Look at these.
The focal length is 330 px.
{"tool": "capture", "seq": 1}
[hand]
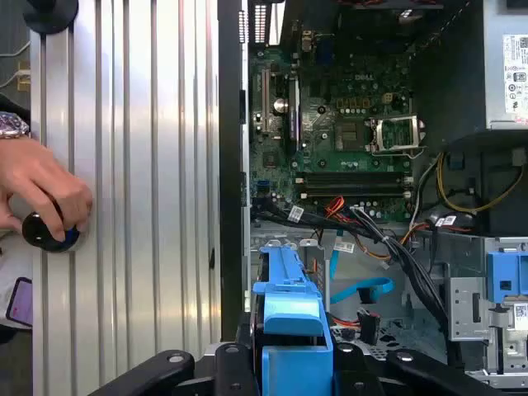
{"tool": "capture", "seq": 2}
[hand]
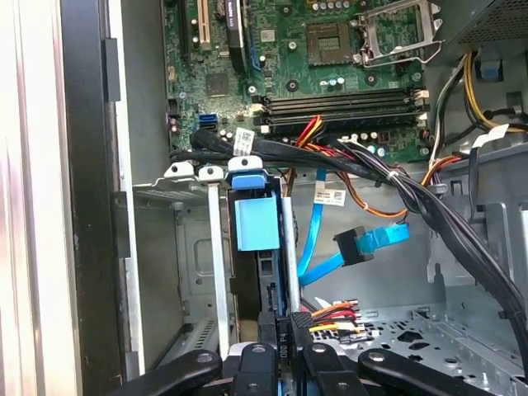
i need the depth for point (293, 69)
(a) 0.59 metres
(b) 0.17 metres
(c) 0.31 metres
(c) 0.31 metres
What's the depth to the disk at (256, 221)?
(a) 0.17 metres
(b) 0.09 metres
(a) 0.17 metres
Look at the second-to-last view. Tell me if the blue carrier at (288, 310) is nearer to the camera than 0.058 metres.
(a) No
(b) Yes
(a) No
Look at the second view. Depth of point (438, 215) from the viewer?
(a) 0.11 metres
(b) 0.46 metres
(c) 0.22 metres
(c) 0.22 metres
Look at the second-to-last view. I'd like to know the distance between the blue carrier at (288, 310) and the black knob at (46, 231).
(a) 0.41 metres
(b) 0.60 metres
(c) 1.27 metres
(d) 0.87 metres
(a) 0.41 metres
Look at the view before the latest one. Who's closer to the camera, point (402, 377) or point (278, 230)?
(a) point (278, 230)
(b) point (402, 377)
(b) point (402, 377)
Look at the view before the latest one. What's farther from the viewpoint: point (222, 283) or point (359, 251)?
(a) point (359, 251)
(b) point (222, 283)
(a) point (359, 251)
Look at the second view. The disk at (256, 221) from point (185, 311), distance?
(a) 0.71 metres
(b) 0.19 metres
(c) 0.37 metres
(b) 0.19 metres
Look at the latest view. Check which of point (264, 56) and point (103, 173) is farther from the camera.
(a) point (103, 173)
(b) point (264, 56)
(b) point (264, 56)
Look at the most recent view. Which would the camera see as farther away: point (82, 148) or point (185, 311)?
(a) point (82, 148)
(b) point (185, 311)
(b) point (185, 311)
